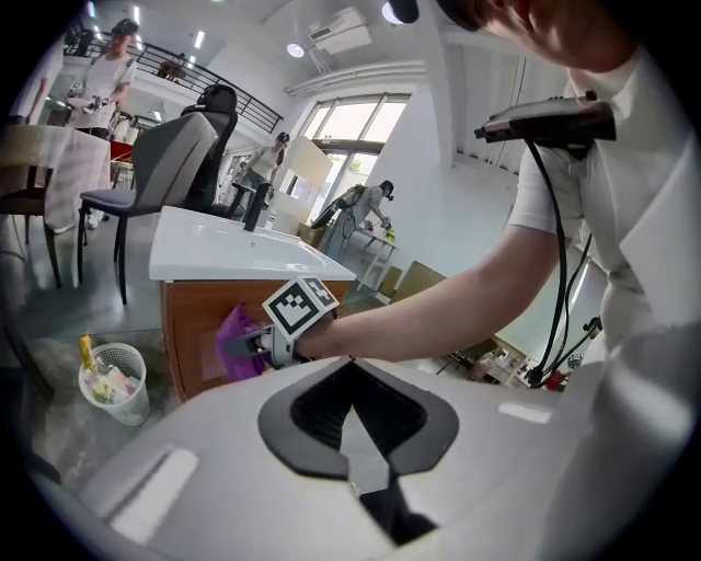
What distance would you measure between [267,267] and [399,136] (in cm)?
380.6

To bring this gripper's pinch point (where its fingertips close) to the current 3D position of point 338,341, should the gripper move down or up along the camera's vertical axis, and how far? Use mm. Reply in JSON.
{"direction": "down", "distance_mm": 29}

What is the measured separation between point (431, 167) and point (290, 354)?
3.374 metres

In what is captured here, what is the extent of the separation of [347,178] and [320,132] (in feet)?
7.367

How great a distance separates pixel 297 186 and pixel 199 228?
317.8cm

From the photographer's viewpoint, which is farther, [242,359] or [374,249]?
[374,249]

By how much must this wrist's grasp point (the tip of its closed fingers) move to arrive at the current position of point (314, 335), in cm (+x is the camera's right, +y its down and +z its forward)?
(-5.5, 2.3, 9.8)

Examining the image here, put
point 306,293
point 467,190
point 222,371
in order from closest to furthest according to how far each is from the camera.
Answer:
point 306,293, point 222,371, point 467,190

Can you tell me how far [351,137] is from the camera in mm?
3477

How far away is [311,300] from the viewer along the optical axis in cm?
20.2

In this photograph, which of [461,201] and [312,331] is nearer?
[312,331]

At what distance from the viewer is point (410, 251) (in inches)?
104.96

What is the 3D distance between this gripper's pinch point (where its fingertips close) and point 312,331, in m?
0.117

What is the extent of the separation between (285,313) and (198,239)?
13.37 inches

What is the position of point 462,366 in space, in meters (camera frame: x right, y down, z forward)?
(1.777, 1.408, 2.145)

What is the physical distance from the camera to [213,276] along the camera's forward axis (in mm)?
246

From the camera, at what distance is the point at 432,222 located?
2.476 metres

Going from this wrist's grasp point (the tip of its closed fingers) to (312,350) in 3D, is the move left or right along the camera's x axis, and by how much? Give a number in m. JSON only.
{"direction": "left", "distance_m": 0.058}

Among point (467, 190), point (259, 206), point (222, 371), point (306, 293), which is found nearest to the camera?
point (306, 293)

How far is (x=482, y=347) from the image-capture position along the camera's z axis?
61.08 inches

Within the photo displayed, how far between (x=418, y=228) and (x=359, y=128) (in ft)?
10.570

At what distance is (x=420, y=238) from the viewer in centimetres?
258.0

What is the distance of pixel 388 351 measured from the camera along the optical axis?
0.666ft

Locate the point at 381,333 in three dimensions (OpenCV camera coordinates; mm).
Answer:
(40, 72, 206)

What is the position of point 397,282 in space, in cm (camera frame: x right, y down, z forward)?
(78.7, 6.8, 275.4)

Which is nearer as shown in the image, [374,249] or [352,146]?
[374,249]

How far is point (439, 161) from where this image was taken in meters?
2.273
